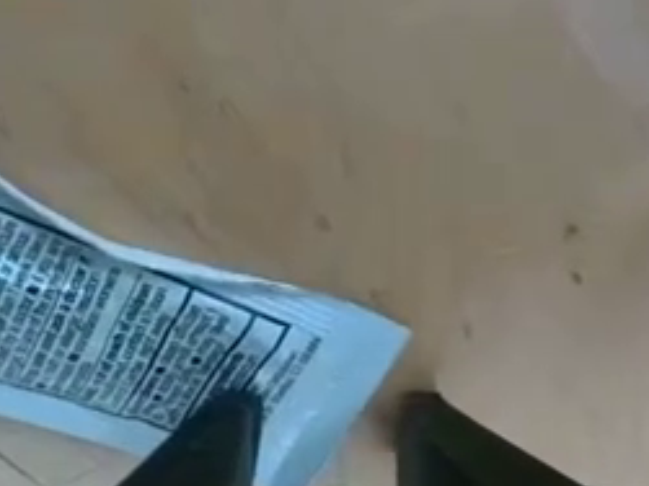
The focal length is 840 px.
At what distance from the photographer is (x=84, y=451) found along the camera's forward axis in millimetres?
104

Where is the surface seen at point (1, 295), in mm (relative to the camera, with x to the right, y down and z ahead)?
(-36, 6, 92)

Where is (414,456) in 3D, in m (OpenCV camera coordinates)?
(0.010, 0.024, 0.094)

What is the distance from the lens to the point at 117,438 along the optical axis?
0.103 metres

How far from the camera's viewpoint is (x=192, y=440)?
0.281 ft

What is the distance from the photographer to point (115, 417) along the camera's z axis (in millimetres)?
102

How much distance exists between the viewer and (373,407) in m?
0.110

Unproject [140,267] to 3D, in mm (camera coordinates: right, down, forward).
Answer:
(-21, 3, 96)

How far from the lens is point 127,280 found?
9.6 cm

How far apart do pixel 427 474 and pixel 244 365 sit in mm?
27

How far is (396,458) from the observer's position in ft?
0.366

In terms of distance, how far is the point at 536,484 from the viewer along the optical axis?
7.8 cm

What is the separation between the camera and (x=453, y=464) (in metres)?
0.084
